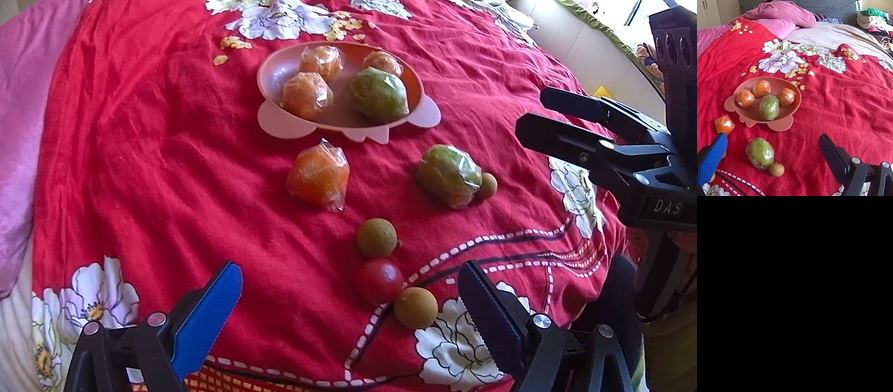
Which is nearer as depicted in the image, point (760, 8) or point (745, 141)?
point (745, 141)

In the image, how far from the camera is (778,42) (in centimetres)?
54.1

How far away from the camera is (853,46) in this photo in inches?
25.16

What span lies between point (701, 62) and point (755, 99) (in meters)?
0.275

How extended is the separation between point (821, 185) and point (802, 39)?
697 millimetres

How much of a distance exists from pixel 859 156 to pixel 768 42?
1.767 ft

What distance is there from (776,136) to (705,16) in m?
2.880

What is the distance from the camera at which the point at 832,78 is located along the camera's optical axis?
321mm

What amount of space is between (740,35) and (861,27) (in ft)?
5.633

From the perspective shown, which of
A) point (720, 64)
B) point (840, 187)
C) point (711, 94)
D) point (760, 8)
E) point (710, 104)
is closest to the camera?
point (840, 187)

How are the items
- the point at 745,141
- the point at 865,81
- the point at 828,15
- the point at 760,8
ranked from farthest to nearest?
1. the point at 828,15
2. the point at 760,8
3. the point at 865,81
4. the point at 745,141

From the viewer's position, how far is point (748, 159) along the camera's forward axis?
17.4 cm

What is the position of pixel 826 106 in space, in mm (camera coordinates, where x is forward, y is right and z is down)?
(258, 69, 18)

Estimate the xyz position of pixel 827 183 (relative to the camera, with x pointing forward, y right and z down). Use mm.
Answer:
(140, 53, 121)

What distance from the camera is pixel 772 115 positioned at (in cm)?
21.6

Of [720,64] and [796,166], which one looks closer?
[796,166]

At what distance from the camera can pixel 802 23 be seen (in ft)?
2.951

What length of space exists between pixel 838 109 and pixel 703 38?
0.556 meters

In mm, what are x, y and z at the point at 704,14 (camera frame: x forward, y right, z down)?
(1513, -1752, -1810)

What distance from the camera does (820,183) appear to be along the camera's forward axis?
141 mm

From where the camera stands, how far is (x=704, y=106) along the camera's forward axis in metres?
0.247

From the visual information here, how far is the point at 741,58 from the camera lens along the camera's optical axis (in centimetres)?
42.7

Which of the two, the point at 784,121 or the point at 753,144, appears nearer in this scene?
the point at 753,144
